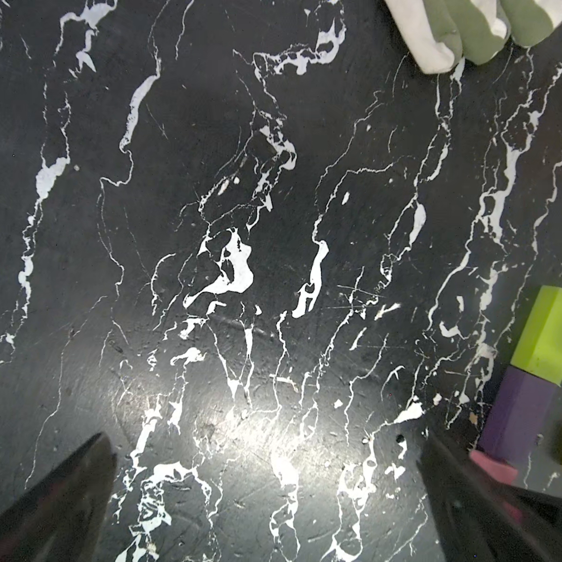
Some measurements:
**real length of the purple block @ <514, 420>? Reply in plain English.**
around 61 mm

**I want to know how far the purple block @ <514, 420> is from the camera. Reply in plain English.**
223 mm.

